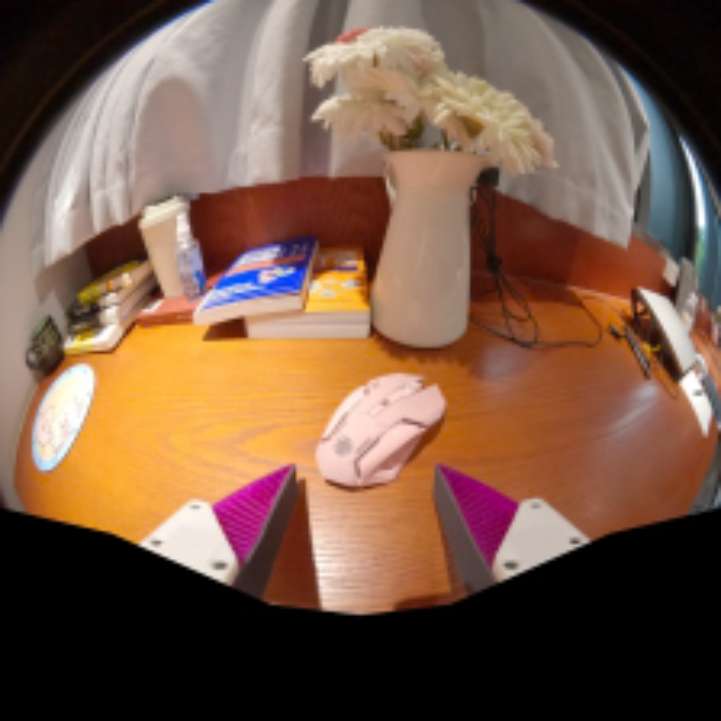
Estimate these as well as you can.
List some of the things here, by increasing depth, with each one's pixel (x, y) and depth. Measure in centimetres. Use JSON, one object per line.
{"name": "pink computer mouse", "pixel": [368, 439], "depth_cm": 19.0}
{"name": "small black object", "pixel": [490, 175], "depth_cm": 26.8}
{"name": "white vase", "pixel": [420, 294], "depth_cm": 28.4}
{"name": "small black object", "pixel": [494, 262], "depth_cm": 31.1}
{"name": "blue book", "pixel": [275, 278], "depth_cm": 33.1}
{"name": "clear spray bottle", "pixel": [191, 275], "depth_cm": 33.5}
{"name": "yellow book", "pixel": [339, 294], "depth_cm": 33.8}

